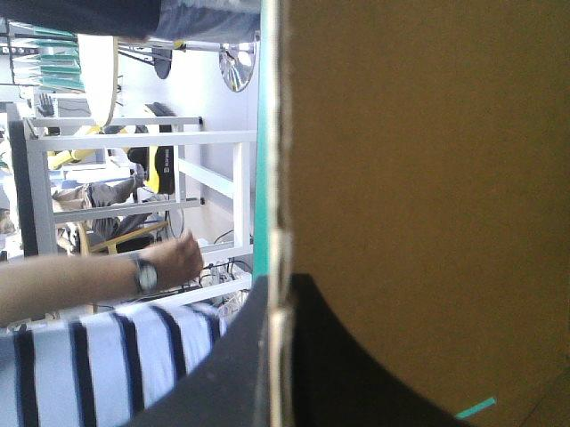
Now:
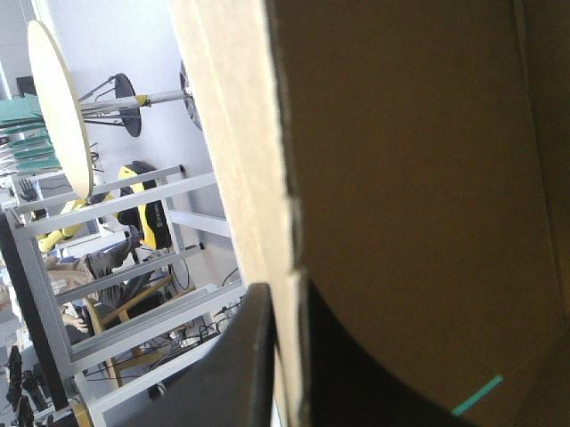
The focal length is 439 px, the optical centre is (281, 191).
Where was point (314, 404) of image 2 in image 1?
on the gripper
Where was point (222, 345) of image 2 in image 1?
on the gripper
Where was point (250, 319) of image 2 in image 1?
on the gripper
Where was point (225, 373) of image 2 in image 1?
on the gripper
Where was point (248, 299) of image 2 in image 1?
on the gripper
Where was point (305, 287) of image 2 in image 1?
on the gripper
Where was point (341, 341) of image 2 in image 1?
on the gripper
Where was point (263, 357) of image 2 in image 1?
on the gripper
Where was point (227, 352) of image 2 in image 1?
on the gripper
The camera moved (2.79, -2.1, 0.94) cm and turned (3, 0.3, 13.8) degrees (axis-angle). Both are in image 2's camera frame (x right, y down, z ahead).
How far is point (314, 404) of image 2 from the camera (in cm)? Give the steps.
In image 1: it moves with the camera, so can't triangulate
Depth by eye ≈ 6.3 cm
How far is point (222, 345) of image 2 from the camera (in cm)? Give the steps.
In image 1: it moves with the camera, so can't triangulate
Depth by eye ≈ 8.2 cm
